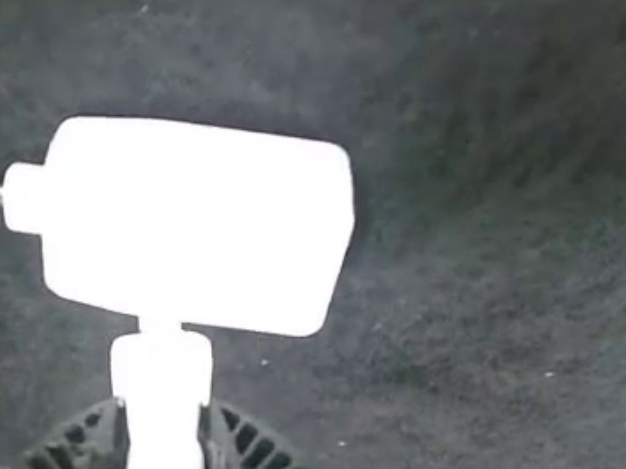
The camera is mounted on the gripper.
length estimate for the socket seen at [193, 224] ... 2 inches
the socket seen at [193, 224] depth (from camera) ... 5 inches
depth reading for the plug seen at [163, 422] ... 5 inches
